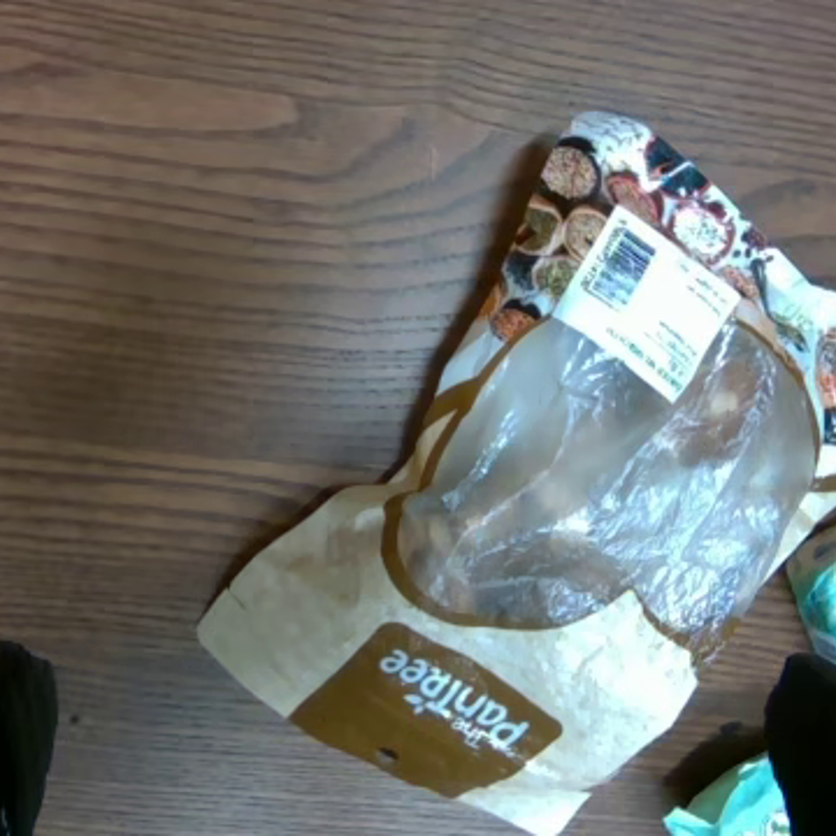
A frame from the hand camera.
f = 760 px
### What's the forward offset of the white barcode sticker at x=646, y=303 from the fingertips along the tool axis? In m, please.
That'd be 0.143 metres.

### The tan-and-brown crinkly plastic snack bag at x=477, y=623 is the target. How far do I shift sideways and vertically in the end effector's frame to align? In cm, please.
Go 2.2 centimetres to the right and 8.0 centimetres down.

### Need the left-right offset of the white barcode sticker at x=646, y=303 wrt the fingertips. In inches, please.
From here, 2.8 inches to the right.

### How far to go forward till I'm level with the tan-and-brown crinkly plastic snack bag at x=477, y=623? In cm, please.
10.4 centimetres more.

